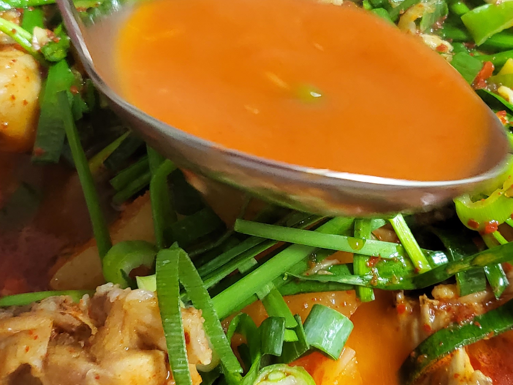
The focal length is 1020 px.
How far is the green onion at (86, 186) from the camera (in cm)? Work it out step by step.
Endpoints: (61, 91), (107, 253)
Actual size ≈ 5.2 cm
Size in pixels = sqrt((107 - 61)^2 + (253 - 91)^2) = 168 px
Depth = focal length * actual size / size in pixels = 1020 * 5.2 / 168 = 31.6 cm
